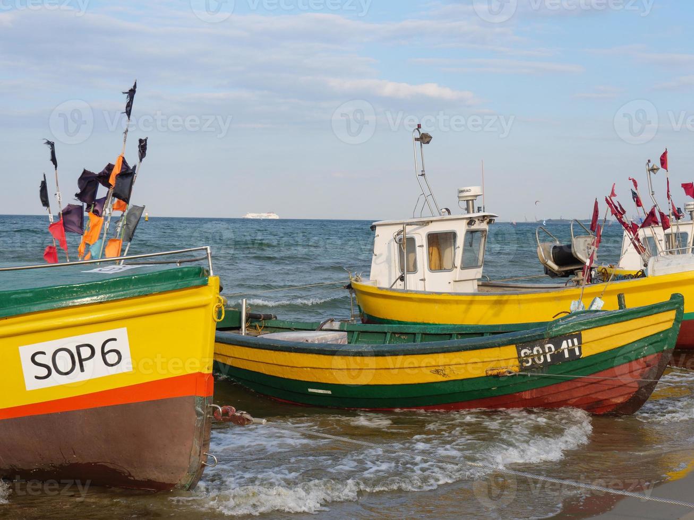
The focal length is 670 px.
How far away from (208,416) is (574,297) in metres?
6.88

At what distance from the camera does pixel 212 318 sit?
18.8 ft

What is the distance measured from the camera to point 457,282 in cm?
1212

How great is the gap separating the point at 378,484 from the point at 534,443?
211cm

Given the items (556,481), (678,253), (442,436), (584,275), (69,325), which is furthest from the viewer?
(678,253)

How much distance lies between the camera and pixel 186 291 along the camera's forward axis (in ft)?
18.3

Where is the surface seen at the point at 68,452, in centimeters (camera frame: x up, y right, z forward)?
(-167, -241, 584)

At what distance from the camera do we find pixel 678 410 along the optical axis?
29.8 feet

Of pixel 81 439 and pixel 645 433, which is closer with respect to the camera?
pixel 81 439

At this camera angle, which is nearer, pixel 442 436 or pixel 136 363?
pixel 136 363

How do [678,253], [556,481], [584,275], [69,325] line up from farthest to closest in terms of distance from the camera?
[678,253], [584,275], [556,481], [69,325]

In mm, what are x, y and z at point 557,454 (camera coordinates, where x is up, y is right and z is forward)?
(-2093, 2262, 7254)

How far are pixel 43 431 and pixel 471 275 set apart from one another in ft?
26.8

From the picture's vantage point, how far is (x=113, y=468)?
19.5 feet

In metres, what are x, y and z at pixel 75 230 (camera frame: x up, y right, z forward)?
(0.36, -3.30, 8.19)

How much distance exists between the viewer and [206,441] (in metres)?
6.05

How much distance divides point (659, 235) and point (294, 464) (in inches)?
462

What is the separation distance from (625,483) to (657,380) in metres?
2.46

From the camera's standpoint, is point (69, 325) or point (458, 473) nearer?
point (69, 325)

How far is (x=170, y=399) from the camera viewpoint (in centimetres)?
579

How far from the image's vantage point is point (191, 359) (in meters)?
5.77

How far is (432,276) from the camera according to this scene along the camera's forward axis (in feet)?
39.8

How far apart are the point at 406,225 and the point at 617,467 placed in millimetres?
6295
